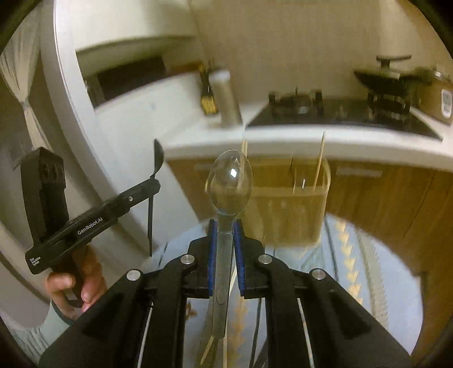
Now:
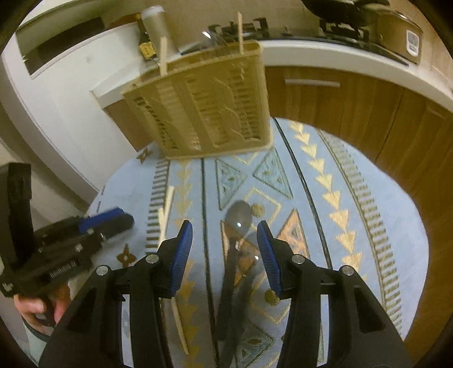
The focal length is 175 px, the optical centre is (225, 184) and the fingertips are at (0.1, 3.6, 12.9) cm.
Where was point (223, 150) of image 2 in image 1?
[281, 242]
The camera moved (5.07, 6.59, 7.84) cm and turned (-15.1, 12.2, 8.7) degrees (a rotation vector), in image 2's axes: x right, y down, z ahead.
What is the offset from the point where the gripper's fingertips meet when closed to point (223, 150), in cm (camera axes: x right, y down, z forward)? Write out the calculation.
In image 1: (281, 242)
Lens distortion: too large to triangulate
Depth by eye ≈ 26.2 cm
Right of the camera = (x - centre x) · depth / focal length = (223 - 225) · 26.2 / 175 = -0.3 cm
Down from the camera = (y - centre y) · depth / focal length = (150 - 184) · 26.2 / 175 = -5.1 cm
Offset = (right, down, depth) - fingertips = (-0.3, -5.1, 26.2) - (0.1, 3.6, 12.9) = (-0.4, -8.7, 13.3) cm
Between the fingers? no
